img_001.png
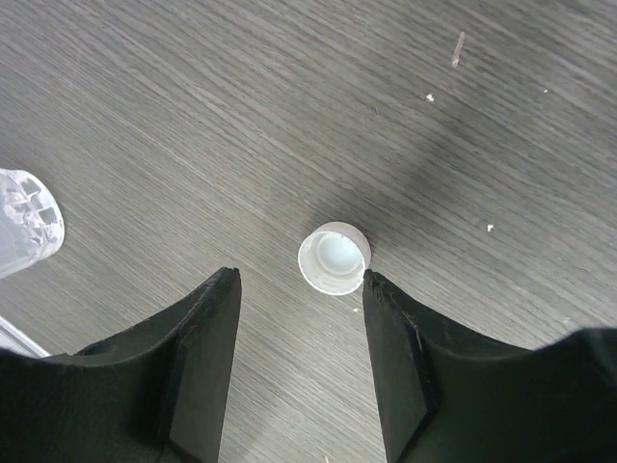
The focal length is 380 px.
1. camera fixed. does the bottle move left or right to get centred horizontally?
right
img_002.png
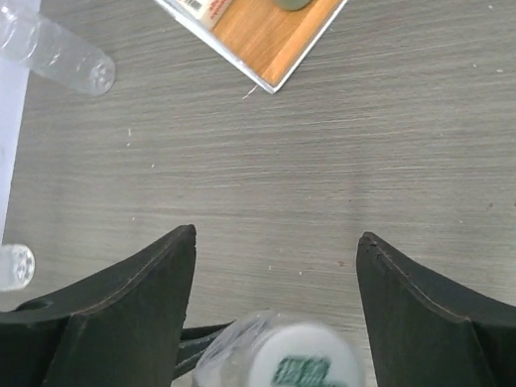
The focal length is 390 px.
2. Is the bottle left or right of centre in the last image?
left
